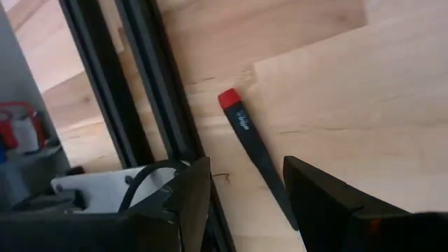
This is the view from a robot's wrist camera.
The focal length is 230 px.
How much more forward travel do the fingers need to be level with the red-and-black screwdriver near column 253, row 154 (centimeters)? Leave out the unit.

4.3

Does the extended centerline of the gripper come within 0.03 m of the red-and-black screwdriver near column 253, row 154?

Yes.

